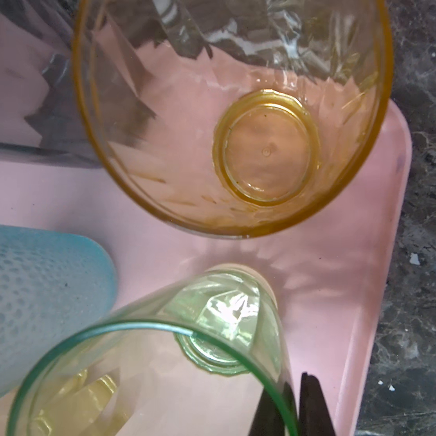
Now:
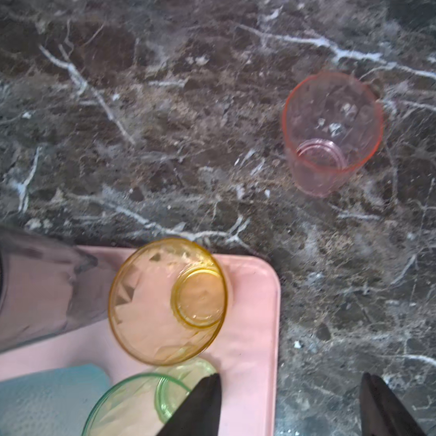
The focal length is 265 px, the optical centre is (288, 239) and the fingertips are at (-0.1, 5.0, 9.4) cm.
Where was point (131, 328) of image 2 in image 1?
[140, 160]
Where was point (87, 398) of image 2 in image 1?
[70, 283]
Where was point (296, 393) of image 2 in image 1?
[400, 331]
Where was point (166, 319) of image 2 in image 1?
[203, 170]
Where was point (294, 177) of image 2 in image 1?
out of view
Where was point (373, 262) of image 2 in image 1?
out of view
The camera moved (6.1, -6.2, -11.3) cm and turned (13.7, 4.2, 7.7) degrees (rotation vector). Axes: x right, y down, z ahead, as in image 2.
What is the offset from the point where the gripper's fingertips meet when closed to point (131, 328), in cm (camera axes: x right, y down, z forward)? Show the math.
In image 1: (140, 160)
Lens distortion: small, but non-square pixels can throw off triangulation
Depth by eye: about 20.0 cm
Right of the camera: about -11.9 cm
Down from the camera: about 6.3 cm
From the fingertips = (right, down, depth) - fingertips = (-11.9, 6.3, 20.0) - (-0.1, 5.0, 9.4) = (-11.8, 1.3, 10.6) cm
Between the fingers? no
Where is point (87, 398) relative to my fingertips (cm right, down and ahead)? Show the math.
In image 1: (70, 283)
Lens distortion: small
Corrected for the turn = (70, 283) rotated by (-13.7, -4.2, -7.7) degrees = (27, 394)
Disparity in x = 27 - 87 = -60 px
Pixels from centre = 27 - 288 = -261 px
Depth = (focal length * move right - pixels from centre * move ahead) / disparity = (265 * 6.1 - (-261) * (-11.3)) / (-60) = (1616.5 - 2949.3) / (-60) = -1332.8 / (-60) = 22.2 cm
Right of the camera: about -17.0 cm
Down from the camera: about 12.4 cm
From the fingertips = (right, down, depth) - fingertips = (-17.0, 12.4, 22.2) - (-0.1, 5.0, 9.4) = (-16.9, 7.4, 12.8) cm
Between the fingers? no
